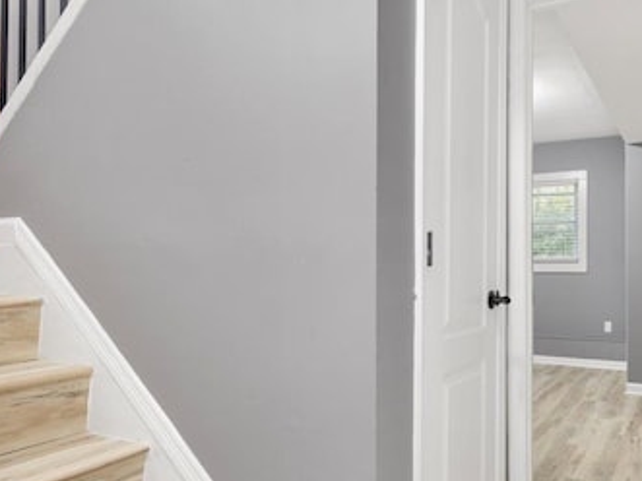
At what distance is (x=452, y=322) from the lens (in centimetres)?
166

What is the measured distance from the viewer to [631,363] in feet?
14.8

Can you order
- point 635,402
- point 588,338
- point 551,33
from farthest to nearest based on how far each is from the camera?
point 588,338
point 635,402
point 551,33

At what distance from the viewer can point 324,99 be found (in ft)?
4.31

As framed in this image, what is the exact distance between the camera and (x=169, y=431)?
5.03ft

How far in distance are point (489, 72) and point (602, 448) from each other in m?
2.39

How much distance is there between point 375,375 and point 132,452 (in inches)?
27.5

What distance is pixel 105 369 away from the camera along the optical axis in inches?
65.6

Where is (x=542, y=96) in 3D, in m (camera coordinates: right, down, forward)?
(1.81, -1.17, 4.46)

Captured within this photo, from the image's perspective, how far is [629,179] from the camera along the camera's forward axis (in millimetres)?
4707

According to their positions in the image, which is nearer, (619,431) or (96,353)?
(96,353)

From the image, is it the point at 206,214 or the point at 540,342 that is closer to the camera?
the point at 206,214

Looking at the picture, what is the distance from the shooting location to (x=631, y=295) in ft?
15.3

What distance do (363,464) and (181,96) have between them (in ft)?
3.39

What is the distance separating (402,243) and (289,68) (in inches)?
19.0

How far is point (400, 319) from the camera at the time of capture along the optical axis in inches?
51.7

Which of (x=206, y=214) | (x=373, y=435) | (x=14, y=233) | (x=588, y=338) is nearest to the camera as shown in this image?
(x=373, y=435)

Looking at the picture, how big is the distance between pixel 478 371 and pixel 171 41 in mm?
1337

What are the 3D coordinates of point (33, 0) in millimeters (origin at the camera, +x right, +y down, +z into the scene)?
(-985, -837, 2261)

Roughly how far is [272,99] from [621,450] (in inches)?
115

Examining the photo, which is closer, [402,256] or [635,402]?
[402,256]

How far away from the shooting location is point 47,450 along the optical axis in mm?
1537

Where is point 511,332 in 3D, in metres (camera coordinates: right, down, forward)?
(0.73, 0.35, 2.06)
